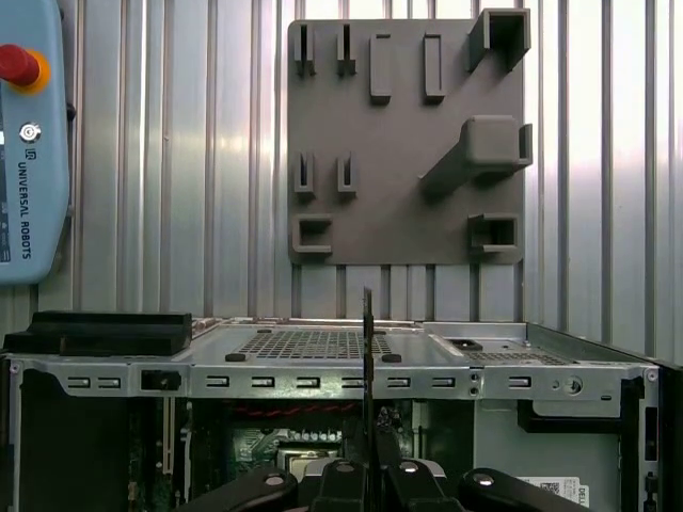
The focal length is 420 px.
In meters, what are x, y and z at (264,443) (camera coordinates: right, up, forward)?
(-0.065, -0.155, 0.360)

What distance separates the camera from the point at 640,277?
1.228ft

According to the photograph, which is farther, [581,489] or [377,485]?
[581,489]

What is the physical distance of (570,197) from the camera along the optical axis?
14.79 inches

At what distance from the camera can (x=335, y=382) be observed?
20.6 cm

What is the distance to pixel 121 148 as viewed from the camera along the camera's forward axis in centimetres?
37.5

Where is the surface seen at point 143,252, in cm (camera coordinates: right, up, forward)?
(-17.5, 0.8, 37.5)

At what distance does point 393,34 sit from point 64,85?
29.4 centimetres

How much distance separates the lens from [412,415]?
14.32 inches

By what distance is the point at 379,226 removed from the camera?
0.37 metres

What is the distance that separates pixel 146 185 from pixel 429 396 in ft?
1.00

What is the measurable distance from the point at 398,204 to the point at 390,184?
1.9 centimetres

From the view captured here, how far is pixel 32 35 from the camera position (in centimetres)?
34.0

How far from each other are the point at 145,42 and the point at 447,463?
424 millimetres

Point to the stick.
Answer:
[368, 353]

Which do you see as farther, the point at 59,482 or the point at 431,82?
the point at 431,82

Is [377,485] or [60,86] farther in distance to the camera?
[60,86]

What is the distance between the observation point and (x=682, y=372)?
0.20 m
